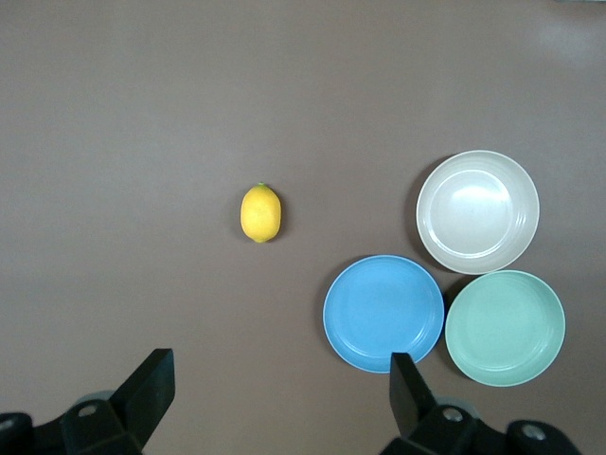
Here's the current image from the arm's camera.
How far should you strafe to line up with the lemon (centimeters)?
Left by 5.7 cm.

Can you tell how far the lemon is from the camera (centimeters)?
55.2 cm.

